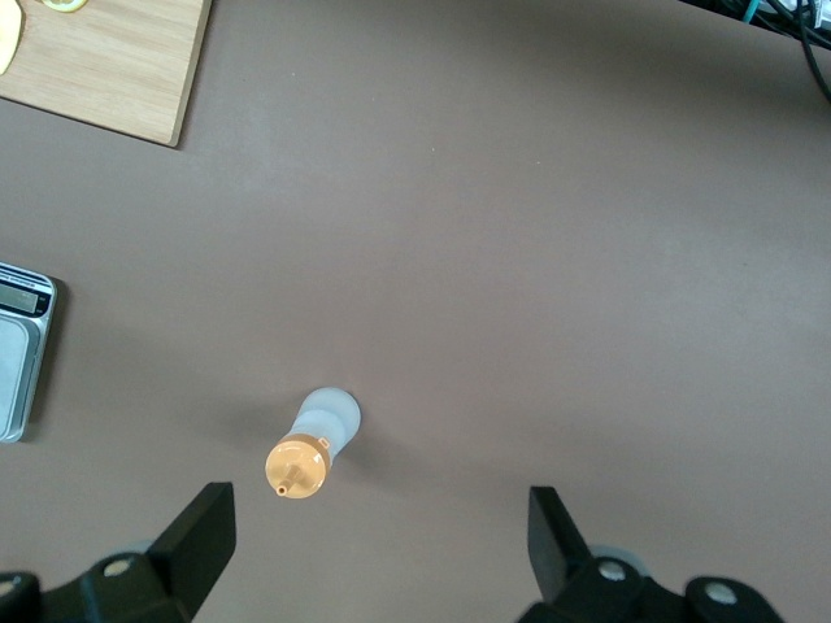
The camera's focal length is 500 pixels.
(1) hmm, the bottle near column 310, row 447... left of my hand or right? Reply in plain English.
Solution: In this image, the bottle near column 310, row 447 sits on the gripper's left.
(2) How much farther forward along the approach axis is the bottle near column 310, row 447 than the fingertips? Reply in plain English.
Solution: Measured along the approach axis, the fingertips are short of the bottle near column 310, row 447 by 263 mm.
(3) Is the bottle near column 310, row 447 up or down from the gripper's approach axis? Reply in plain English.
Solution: In the gripper's frame, pointing straight at the bottle near column 310, row 447 requires the gripper to move down.
